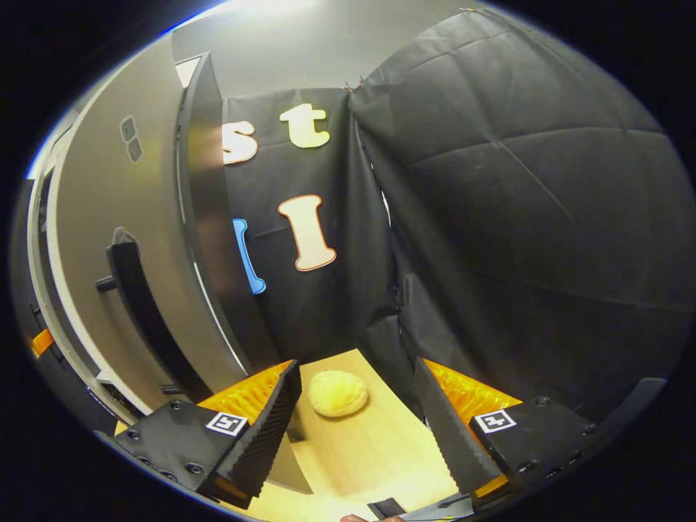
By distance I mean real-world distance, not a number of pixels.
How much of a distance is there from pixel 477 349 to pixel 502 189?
575 mm

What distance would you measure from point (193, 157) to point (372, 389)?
31.20 inches

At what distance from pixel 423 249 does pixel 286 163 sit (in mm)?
628

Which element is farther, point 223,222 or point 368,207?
point 368,207

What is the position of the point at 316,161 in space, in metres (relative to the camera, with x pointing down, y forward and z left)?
(-0.452, 0.844, 0.129)

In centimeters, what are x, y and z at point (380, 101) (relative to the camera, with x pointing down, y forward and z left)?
(-68.3, 66.9, -11.4)

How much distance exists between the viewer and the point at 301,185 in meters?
0.832

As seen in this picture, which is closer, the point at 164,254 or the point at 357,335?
the point at 164,254

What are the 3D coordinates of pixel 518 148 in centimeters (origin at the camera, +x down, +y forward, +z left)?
(-28.2, 34.3, -36.2)

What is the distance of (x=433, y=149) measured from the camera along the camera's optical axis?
21.85 inches

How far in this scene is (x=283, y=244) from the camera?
82.6cm

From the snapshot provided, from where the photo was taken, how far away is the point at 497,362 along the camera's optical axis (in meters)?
0.558

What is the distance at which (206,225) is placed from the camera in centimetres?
32.8

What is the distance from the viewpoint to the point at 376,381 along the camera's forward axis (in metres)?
0.649

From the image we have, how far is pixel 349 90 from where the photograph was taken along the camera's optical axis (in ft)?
2.822

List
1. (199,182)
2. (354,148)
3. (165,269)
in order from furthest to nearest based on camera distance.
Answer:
(354,148), (199,182), (165,269)

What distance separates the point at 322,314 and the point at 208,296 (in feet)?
2.149

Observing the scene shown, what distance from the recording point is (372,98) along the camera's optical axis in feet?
2.354

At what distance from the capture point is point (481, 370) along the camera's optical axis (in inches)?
24.81

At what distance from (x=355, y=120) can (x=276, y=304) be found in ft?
3.079

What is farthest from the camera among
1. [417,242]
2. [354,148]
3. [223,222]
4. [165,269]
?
[354,148]

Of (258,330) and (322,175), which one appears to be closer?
(258,330)

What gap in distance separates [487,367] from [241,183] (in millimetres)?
1141
